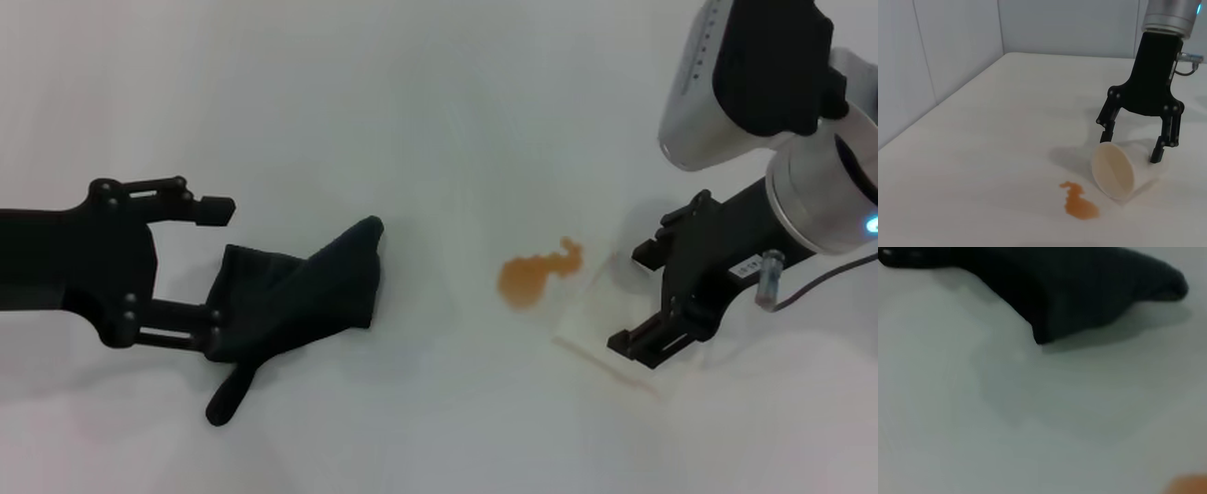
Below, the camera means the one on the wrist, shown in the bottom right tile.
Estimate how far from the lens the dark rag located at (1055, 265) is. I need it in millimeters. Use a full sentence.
The estimated depth of the dark rag located at (1055, 265) from the camera is 281 millimeters.
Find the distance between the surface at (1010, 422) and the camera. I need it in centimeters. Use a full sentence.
The estimated depth of the surface at (1010, 422) from the camera is 26.8 centimeters.
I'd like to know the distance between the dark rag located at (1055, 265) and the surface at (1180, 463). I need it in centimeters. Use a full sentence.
The distance separating the dark rag located at (1055, 265) and the surface at (1180, 463) is roughly 11.4 centimeters.
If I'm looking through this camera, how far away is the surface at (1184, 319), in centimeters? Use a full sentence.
The surface at (1184, 319) has a depth from the camera of 29.5 centimeters.
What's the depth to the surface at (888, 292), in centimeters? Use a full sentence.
Along the camera's viewing axis, the surface at (888, 292) is 31.0 centimeters out.
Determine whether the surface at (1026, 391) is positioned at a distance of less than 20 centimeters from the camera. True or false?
false
